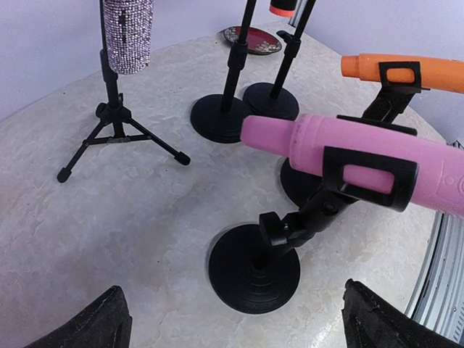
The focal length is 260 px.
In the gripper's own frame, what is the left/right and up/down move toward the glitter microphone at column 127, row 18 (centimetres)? It's 7.4cm left and 12.1cm up.
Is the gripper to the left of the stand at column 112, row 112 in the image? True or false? false
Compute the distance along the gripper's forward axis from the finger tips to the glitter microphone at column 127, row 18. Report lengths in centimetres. Approximately 11.6cm.
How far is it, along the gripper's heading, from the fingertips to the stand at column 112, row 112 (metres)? Estimated 0.242m.
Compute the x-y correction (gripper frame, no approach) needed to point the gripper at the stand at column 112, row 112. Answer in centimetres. Aligning the claw with the stand at column 112, row 112 in the tool frame takes 15.5cm left and 2.7cm up.
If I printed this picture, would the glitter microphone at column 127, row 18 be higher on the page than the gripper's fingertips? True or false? True.
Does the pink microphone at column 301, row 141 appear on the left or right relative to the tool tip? For the pink microphone at column 301, row 141, it's right.
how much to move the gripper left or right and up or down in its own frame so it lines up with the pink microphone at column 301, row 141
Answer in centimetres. It's 3.2cm right and 4.9cm up in the gripper's frame.
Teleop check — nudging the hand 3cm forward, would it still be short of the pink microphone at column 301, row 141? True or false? true
